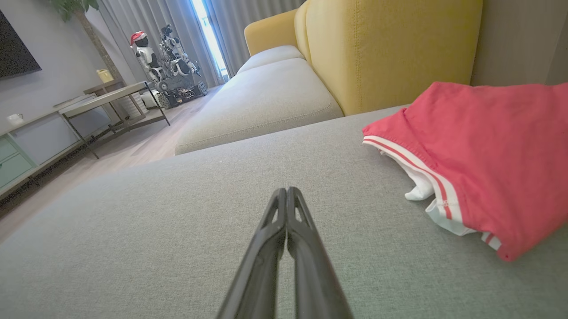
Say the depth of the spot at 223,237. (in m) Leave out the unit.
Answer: 0.248
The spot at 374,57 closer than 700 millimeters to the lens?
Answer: yes
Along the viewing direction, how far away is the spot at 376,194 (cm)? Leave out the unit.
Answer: 24.3
